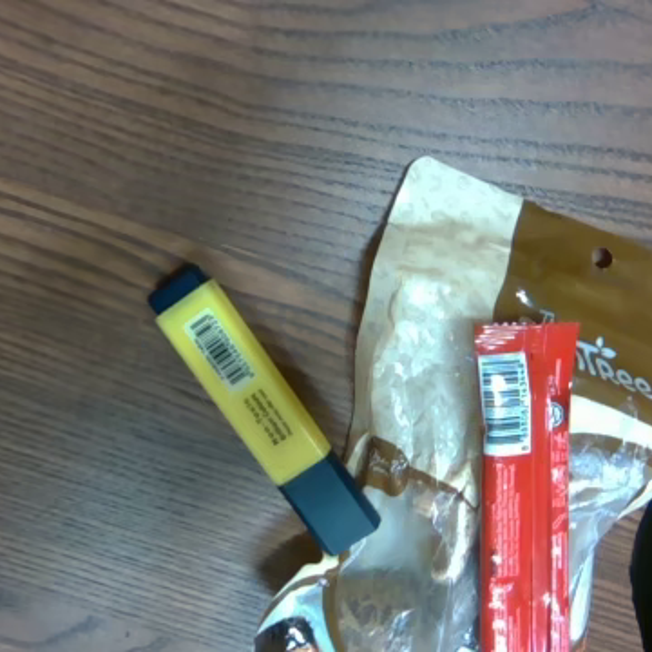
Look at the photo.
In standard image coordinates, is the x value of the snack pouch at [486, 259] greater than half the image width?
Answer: yes
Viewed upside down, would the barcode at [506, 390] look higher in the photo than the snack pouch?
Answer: yes
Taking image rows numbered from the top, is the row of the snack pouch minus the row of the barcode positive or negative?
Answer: negative
